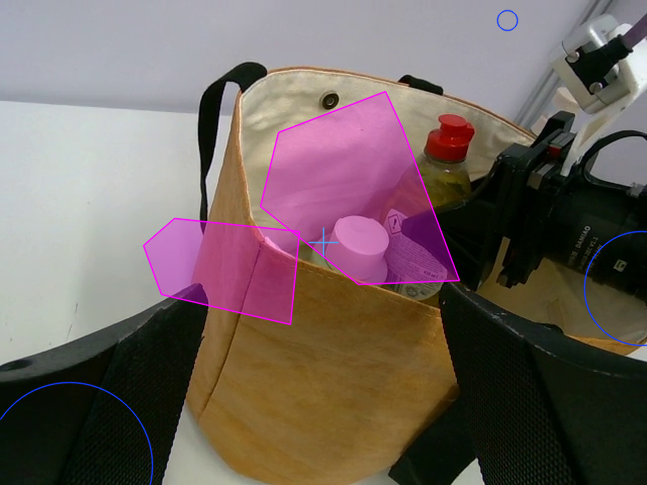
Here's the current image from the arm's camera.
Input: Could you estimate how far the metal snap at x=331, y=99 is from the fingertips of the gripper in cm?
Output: 18.5 centimetres
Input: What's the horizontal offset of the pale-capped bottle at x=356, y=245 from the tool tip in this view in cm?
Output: right by 2.6 centimetres
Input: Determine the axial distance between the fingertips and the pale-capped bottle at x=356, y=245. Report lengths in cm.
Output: 11.8 centimetres
